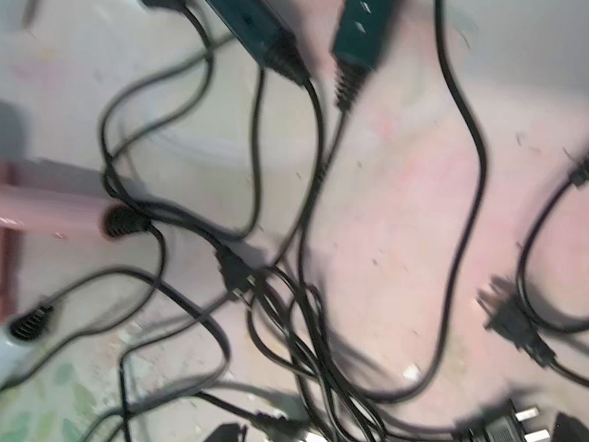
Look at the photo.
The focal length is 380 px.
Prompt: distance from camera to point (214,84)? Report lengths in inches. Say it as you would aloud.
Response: Thirteen inches.

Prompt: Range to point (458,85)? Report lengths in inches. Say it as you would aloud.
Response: Nine inches.

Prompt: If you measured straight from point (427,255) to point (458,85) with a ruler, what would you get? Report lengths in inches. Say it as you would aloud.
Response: Four inches.

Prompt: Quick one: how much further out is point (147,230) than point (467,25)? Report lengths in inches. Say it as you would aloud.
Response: Five inches.

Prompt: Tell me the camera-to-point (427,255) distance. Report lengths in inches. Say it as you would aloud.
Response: Ten inches.

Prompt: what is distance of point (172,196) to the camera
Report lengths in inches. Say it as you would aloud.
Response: Fourteen inches.

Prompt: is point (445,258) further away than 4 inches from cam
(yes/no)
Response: Yes.

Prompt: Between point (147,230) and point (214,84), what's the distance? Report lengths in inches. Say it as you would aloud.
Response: Five inches.

